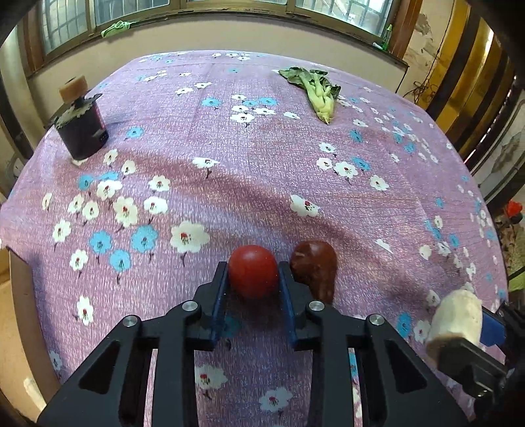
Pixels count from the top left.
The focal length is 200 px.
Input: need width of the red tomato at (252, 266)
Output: 27mm
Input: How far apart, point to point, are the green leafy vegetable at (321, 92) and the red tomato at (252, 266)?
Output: 267mm
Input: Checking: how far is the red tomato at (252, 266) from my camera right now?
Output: 105mm
